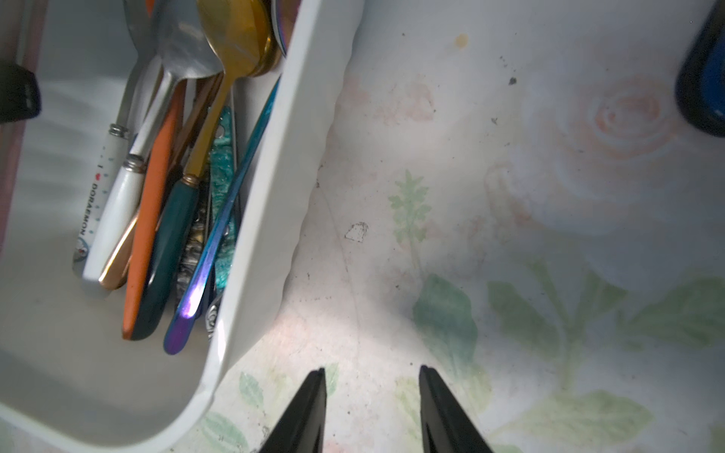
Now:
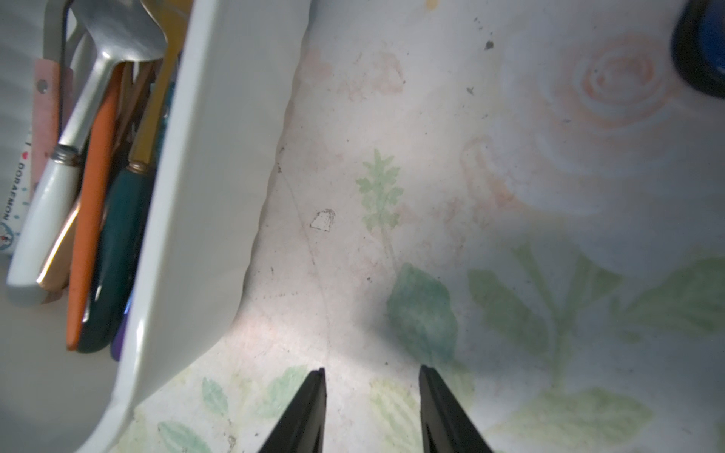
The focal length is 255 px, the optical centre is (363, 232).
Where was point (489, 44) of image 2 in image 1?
[513, 80]
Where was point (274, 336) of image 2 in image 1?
[308, 335]
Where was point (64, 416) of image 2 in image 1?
[137, 400]
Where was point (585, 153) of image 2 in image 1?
[596, 180]
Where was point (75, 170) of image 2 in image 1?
[141, 177]
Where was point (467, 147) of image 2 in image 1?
[490, 171]
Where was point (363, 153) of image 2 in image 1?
[395, 173]
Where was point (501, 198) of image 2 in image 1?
[520, 218]
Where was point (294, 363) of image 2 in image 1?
[326, 361]
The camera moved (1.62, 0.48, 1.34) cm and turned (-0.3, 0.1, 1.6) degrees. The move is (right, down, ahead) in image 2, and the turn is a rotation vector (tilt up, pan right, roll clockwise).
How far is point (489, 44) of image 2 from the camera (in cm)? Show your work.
Match in image 1: (513, 80)
Lens distortion: small, but non-square pixels can throw off triangulation
Depth ≈ 11.5 cm
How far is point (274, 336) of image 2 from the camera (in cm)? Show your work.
Match in image 1: (308, 335)
Lens distortion: small
With the camera's turn undone = (308, 335) rotated by (0.3, -0.1, -1.6) degrees = (311, 335)
Shift in x = 311 − 274 = 37 px
Pixels from centre = 311 − 363 = -52 px
Depth = (focal length × move right − pixels from centre × move ahead) / shift = (255 × 1.62 − (-52) × 1.34) / 37 = (413.1 − (-69.68)) / 37 = 482.78 / 37 = 13.0 cm
